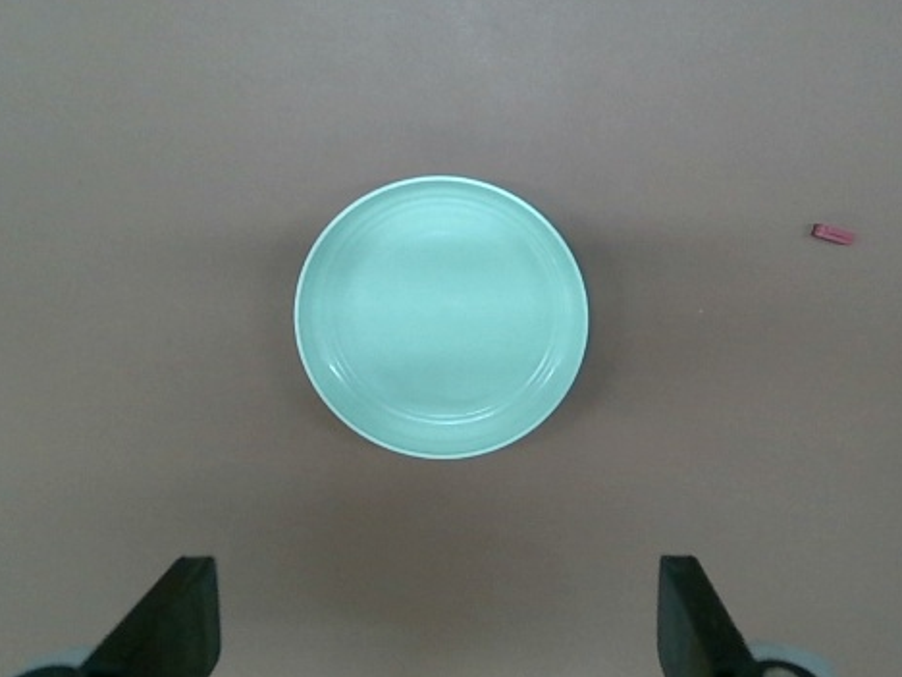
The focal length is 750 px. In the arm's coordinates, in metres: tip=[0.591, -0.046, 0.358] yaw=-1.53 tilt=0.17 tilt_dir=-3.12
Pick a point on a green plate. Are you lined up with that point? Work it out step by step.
Green plate: pixel (440, 309)
Spot straight below the gripper: (472, 245)
Error right in the image ≈ -0.023 m
Error up in the image ≈ -0.044 m
Image right, in the arm's axes = (cos(yaw), sin(yaw)) = (cos(-1.53), sin(-1.53)) = (0.041, -0.999)
Image up, in the arm's axes = (-sin(yaw), cos(yaw)) = (0.999, 0.041)
Move = error right * image right + error up * image up = -0.023 * (0.041, -0.999) + (-0.044) * (0.999, 0.041) = (-0.045, 0.021) m
Goal = tip + move = (0.591, -0.046) + (-0.045, 0.021) = (0.546, -0.025) m
Length of the move = sqrt((-0.045)^2 + 0.021^2) = 0.050 m
Lined up (within 0.02 m)? 0.050 >= 0.02, so no
